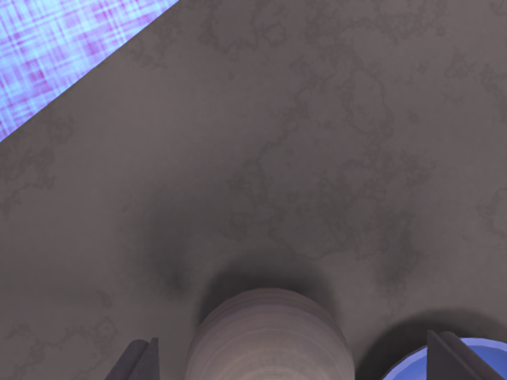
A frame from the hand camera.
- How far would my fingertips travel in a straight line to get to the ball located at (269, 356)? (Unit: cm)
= 0.9
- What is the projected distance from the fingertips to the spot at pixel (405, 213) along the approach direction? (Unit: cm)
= 6.5
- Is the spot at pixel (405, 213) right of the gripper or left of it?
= right
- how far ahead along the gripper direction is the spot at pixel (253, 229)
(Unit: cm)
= 6.4
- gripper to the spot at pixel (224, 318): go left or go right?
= left
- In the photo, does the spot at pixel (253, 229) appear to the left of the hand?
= Yes.
